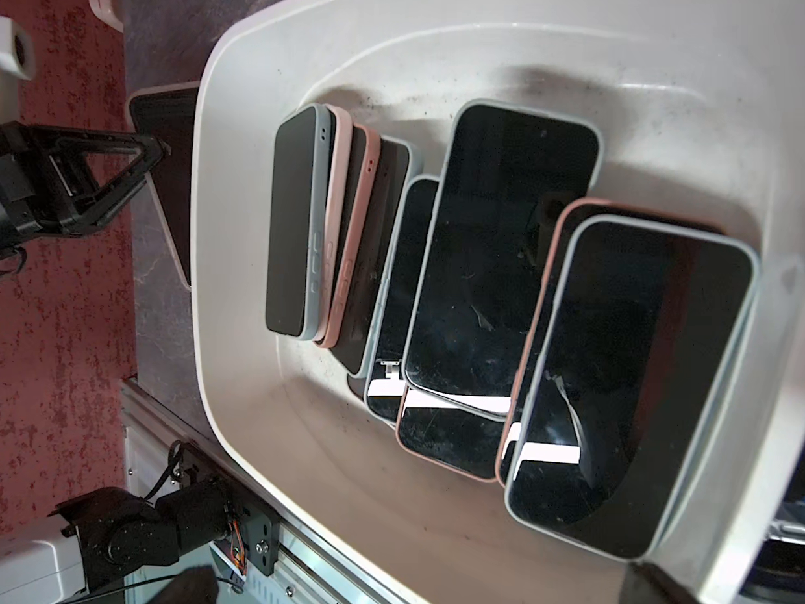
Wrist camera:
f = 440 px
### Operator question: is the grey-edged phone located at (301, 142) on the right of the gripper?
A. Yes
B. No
B. No

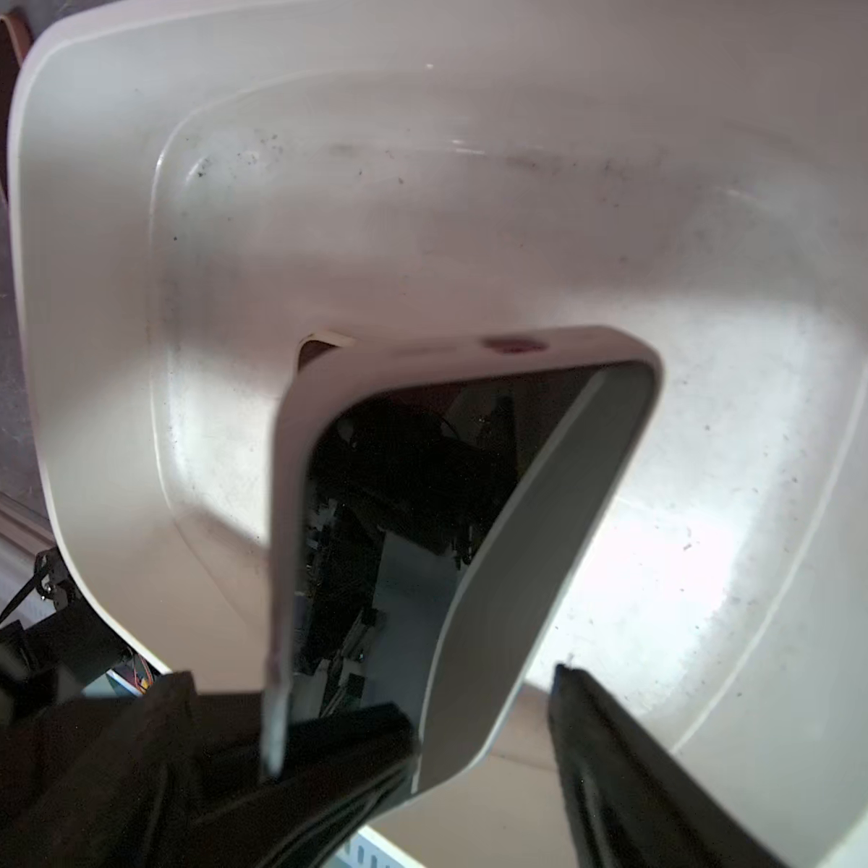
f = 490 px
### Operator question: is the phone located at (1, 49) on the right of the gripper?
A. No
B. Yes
A. No

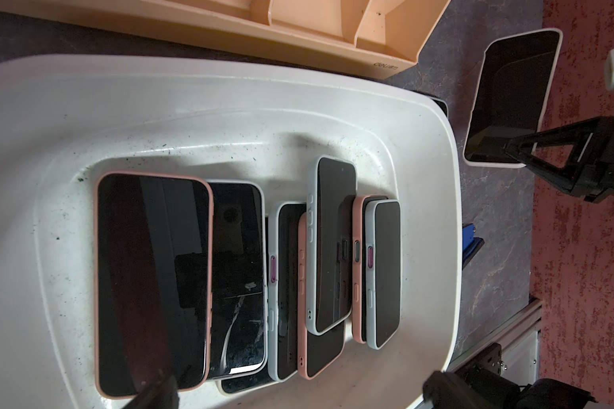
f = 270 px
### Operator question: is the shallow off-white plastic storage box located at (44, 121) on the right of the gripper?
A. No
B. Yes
A. No

